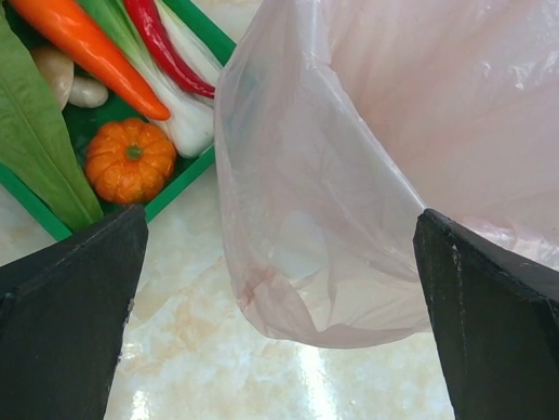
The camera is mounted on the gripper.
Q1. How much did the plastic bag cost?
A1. The photo doesn't show what the bag cost, so I can't tell.

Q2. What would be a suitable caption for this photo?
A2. A gripper hovers over a translucent plastic bag beside a green tray of vegetables.

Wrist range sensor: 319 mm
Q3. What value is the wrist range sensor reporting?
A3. The wrist range sensor is reporting 319 mm.

Q4. find the forward offset of the small pumpkin at pixel (129, 160) from the fingertips along the gripper's axis
Tell me briefly.
A4. The small pumpkin at pixel (129, 160): 177 mm.

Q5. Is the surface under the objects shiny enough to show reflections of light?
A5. Yes, bright reflections of light are visible on the surface.

Q6. The gripper needs to line up with the small pumpkin at pixel (129, 160); what side-to-side move does that take? Reply in plain English.
A6. 126 mm left to line up with the small pumpkin at pixel (129, 160).

